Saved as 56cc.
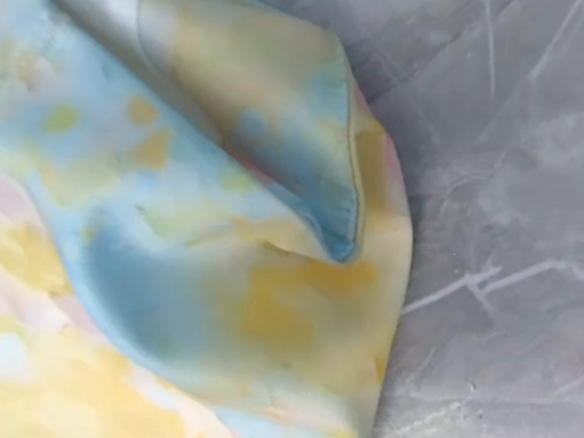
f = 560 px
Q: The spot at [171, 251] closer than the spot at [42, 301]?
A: yes
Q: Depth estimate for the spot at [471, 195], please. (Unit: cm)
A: 13.7 cm
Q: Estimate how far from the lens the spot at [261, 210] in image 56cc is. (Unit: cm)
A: 12.7 cm
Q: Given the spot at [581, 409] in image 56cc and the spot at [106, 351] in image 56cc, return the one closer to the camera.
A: the spot at [581, 409] in image 56cc
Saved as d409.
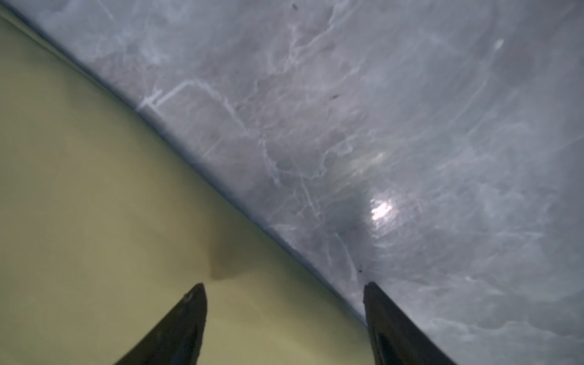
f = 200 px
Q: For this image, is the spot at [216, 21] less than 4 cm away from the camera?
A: no
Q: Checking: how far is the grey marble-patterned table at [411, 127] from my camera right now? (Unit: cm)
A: 8.6 cm
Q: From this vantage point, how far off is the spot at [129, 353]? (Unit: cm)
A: 6.0 cm
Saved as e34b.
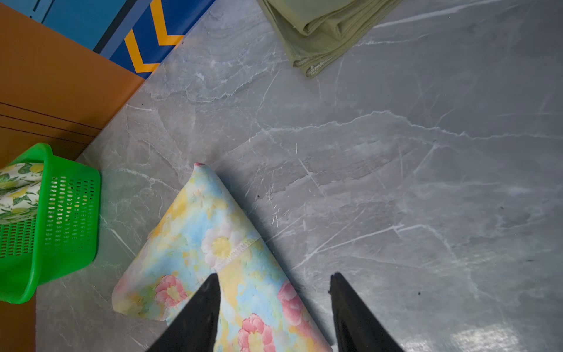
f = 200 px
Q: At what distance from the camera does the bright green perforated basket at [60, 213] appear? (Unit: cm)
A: 36.5 cm
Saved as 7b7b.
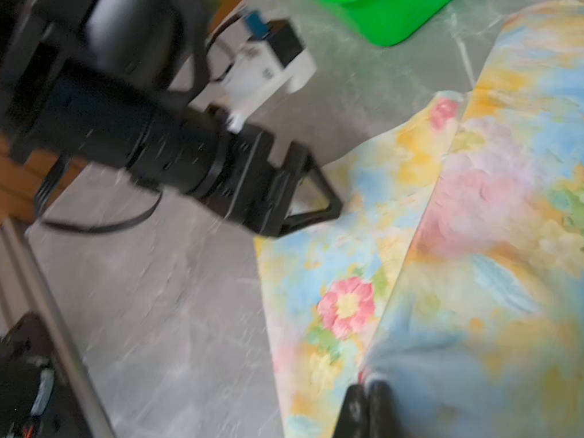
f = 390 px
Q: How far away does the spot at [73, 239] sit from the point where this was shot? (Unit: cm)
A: 55.6 cm
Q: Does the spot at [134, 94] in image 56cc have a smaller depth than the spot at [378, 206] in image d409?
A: no
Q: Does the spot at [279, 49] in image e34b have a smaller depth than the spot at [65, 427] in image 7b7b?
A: yes
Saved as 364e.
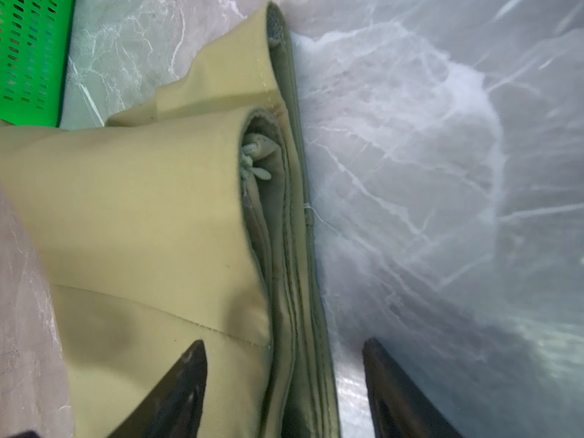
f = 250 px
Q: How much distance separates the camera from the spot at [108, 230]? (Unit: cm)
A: 12.1 cm
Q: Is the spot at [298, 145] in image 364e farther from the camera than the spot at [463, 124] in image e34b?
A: no
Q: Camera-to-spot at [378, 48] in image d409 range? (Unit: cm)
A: 8.1 cm
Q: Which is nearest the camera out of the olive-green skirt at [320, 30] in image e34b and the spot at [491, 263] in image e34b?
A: the spot at [491, 263] in image e34b
